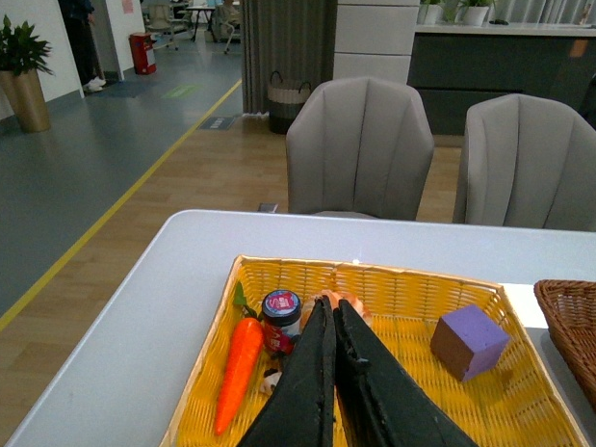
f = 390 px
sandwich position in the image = Sandwich not found
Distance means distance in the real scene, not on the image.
direct distance the spot at 311,354–the spot at 470,198 = 103.8 cm
pixel of the yellow basket = 527,400
the spot at 354,150 depth estimate = 111.7 cm
